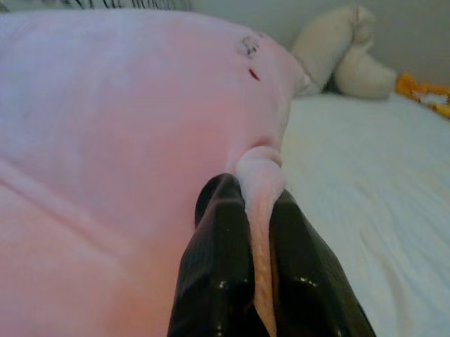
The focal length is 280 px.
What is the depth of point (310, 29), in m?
1.000
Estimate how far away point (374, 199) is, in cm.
44.8
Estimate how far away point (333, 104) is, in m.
0.886
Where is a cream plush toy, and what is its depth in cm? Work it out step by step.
Position in the image: (333, 45)
Opposite edges: (325, 14), (356, 96)
Span in the image = √((356 - 325)² + (96 - 14)²) = 88 px
Physical span ≈ 30.3 cm
Distance = focal length × physical span / span in the image = 280 × 30.3 / 88 = 96.4 cm
